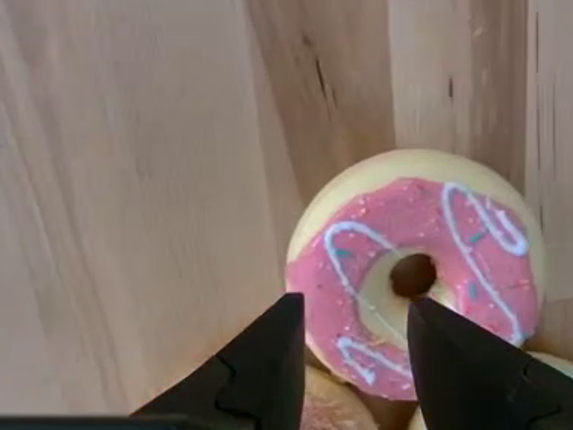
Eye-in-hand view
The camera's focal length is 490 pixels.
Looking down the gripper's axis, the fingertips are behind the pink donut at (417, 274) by 6.1 cm.
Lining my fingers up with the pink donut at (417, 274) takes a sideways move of 2.6 cm right.
